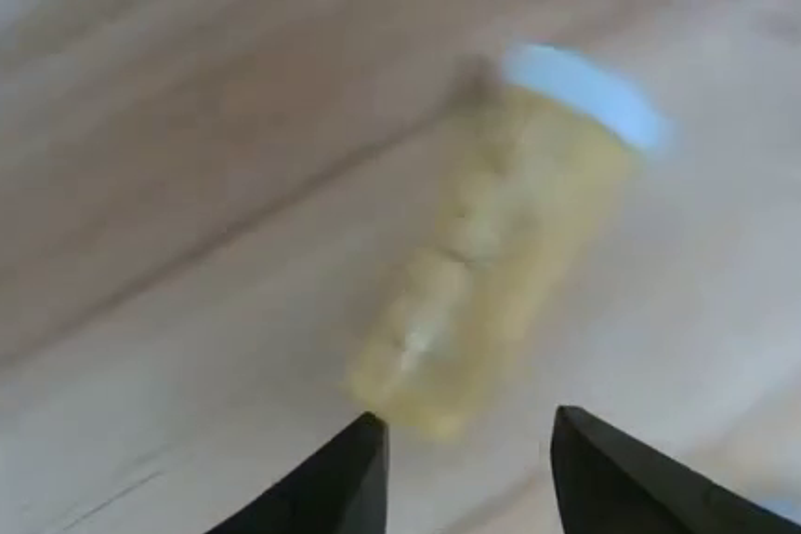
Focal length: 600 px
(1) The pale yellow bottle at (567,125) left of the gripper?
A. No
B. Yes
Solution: A
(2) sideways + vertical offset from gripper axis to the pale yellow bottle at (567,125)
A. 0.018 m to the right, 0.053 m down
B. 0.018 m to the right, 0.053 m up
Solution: B
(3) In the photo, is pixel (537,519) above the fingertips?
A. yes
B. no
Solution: B
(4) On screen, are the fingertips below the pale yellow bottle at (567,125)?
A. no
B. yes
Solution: B
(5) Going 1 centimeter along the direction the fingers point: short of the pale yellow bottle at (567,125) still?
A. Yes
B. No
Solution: A
